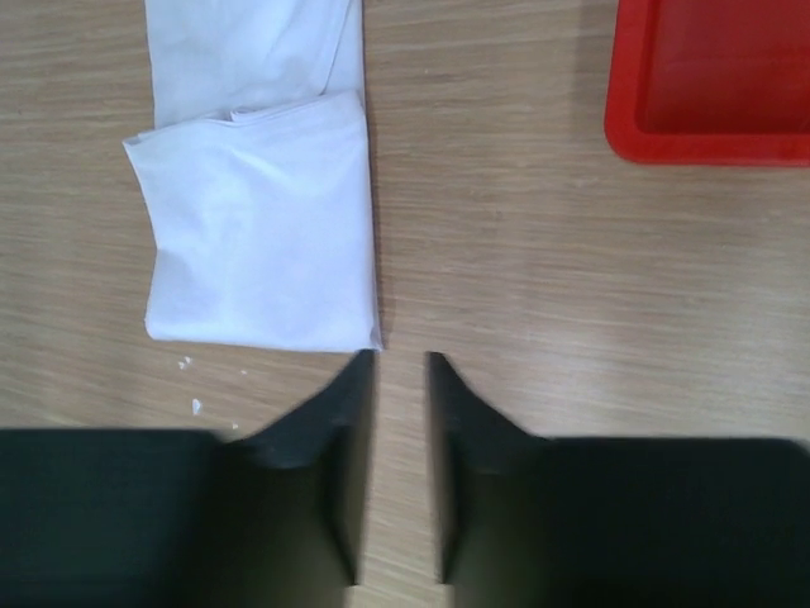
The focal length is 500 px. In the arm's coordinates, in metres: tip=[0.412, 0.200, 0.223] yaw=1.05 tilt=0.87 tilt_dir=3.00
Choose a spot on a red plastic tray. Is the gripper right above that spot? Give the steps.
Red plastic tray: pixel (709, 138)
Spot straight below the gripper: (523, 306)
Gap right in the image ≈ 0.095 m
Gap up in the image ≈ 0.085 m
Image right, in the arm's axes = (cos(yaw), sin(yaw)) = (cos(1.05), sin(1.05)) = (0.498, 0.867)
Image up, in the arm's axes = (-sin(yaw), cos(yaw)) = (-0.867, 0.498)
Move = gap right * image right + gap up * image up = 0.095 * (0.498, 0.867) + 0.085 * (-0.867, 0.498) = (-0.026, 0.125) m
New position = tip + move = (0.412, 0.200) + (-0.026, 0.125) = (0.386, 0.325) m
Length of the move = sqrt((-0.026)^2 + 0.125^2) = 0.128 m
Lined up (within 0.02 m)? 0.128 >= 0.02, so no
